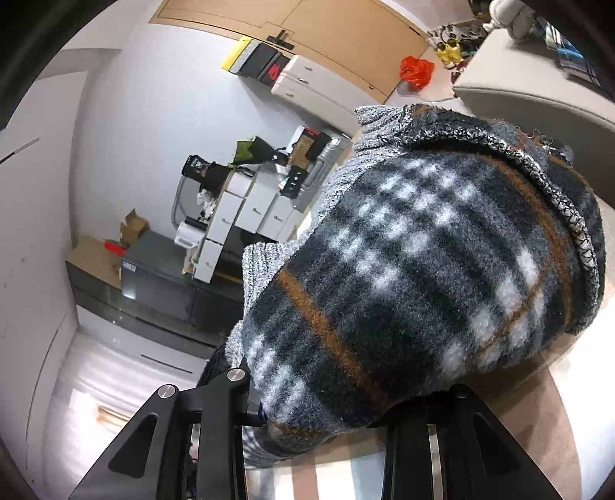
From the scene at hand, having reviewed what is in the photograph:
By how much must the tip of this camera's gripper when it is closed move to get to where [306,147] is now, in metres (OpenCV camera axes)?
(-0.040, -0.698, 1.090)

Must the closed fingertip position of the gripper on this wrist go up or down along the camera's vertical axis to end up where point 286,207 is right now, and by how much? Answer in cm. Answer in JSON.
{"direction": "up", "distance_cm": 41.3}

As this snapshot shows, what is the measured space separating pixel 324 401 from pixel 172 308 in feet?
7.227

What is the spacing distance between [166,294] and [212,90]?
166.7cm

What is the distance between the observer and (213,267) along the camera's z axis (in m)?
1.660

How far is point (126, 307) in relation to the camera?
5.974 feet

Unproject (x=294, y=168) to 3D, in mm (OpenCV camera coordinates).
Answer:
(-101, -505, 1168)

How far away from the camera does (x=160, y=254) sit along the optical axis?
174.6 centimetres

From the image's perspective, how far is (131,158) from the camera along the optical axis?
4.591 feet

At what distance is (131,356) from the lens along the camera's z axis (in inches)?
88.16

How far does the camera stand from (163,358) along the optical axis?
232.0 centimetres

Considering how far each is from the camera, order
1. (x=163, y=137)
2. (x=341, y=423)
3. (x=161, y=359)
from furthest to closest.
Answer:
(x=161, y=359) > (x=163, y=137) > (x=341, y=423)

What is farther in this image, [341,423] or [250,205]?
[250,205]

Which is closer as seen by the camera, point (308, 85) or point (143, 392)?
point (308, 85)

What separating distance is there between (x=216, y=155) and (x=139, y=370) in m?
2.710

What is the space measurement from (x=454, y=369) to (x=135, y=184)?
7.558ft

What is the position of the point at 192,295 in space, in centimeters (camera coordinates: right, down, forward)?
(-100.8, 25.2, 177.6)

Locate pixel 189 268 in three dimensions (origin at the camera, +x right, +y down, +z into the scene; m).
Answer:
(-0.994, 0.025, 1.716)

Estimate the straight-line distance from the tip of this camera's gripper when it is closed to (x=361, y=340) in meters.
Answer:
0.073

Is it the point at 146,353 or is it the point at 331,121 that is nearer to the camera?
the point at 331,121

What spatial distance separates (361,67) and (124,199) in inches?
90.76

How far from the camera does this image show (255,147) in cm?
138.7

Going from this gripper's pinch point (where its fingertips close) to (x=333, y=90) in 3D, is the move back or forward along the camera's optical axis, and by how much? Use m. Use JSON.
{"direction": "forward", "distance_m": 0.958}

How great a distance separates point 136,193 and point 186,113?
2.770 ft

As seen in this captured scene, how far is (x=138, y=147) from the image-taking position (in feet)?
4.472

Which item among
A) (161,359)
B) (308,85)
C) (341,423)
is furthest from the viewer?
(161,359)

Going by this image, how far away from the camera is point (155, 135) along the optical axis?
1352 millimetres
